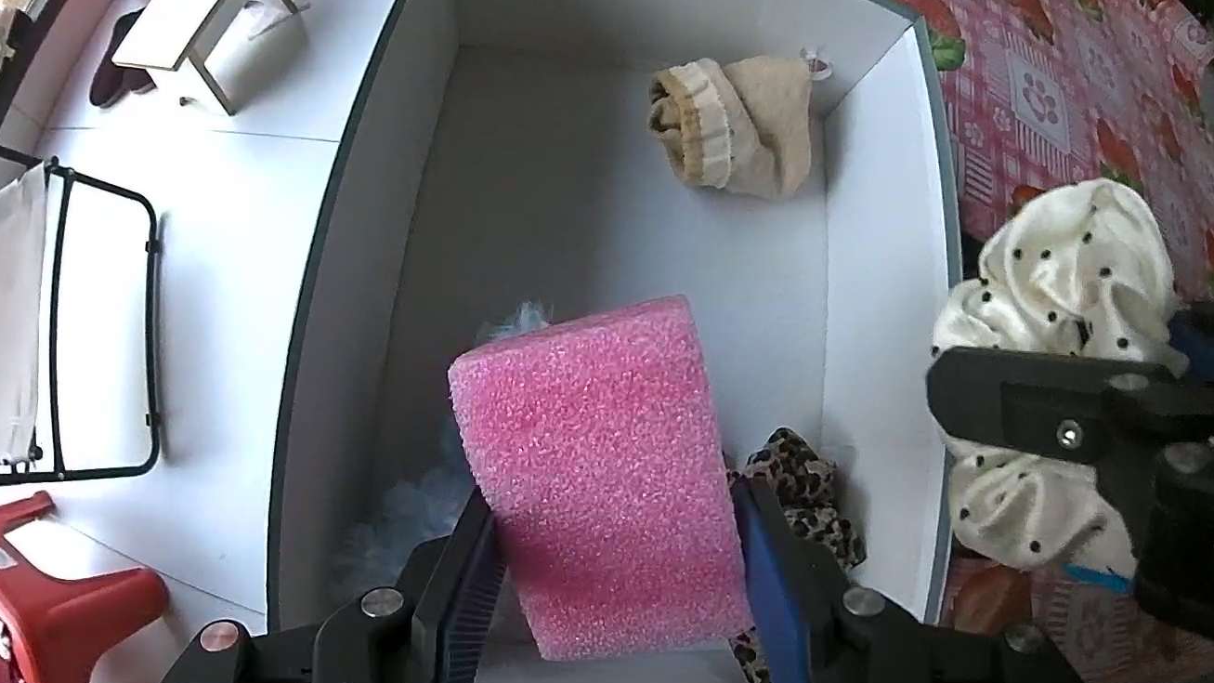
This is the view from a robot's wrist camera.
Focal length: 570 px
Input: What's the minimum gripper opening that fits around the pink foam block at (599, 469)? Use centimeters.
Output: 4 cm wide.
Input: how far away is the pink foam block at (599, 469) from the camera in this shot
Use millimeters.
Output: Looks like 101 mm.
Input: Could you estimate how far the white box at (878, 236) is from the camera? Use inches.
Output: I'd estimate 9 in.
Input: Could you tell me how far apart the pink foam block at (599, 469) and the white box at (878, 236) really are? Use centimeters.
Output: The distance is about 18 cm.
